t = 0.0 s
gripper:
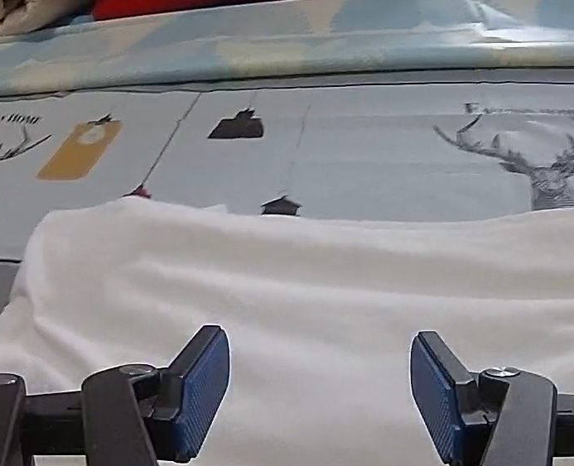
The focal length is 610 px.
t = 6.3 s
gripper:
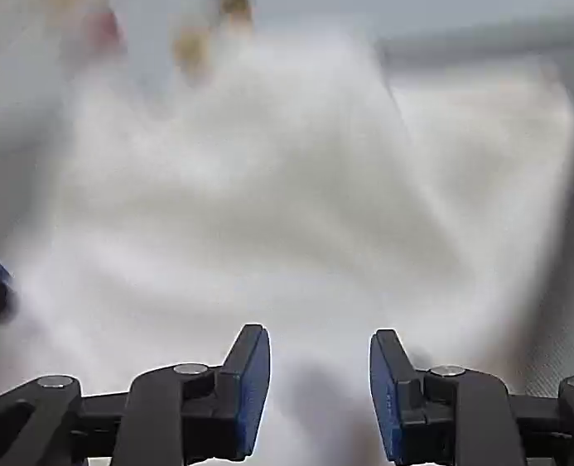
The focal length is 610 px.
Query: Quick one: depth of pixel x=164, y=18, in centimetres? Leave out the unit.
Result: 40.7
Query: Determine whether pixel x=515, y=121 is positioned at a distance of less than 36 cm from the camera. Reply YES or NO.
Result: YES
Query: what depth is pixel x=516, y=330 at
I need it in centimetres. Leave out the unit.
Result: 17.0
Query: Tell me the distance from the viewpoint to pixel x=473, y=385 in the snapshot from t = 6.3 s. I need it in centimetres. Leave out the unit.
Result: 9.4
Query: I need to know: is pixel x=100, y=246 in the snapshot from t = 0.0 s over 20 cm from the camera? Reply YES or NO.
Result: YES
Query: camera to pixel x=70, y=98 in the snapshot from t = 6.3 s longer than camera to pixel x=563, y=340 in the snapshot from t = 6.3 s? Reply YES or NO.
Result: YES
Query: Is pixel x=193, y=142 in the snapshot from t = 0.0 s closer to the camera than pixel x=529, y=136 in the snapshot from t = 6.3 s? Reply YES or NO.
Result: NO
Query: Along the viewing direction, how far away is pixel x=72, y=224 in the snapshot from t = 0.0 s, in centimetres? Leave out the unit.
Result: 48.1
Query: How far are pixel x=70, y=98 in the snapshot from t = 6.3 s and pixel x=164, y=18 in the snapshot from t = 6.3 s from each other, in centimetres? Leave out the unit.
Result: 9.2
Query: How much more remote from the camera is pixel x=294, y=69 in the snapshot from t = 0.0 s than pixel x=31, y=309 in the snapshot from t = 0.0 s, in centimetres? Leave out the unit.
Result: 32.0
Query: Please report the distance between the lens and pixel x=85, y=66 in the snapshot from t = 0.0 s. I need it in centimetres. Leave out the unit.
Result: 82.1
